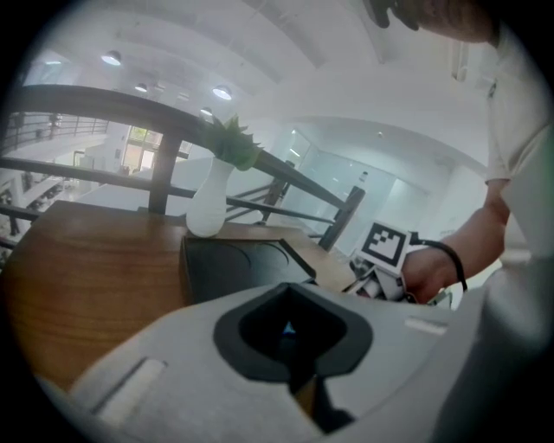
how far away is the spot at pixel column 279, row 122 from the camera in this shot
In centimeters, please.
282.0 centimeters
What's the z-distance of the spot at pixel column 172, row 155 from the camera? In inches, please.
11.6 inches
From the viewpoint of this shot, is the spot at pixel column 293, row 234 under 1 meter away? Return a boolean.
true
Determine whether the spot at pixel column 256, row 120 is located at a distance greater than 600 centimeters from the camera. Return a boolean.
false
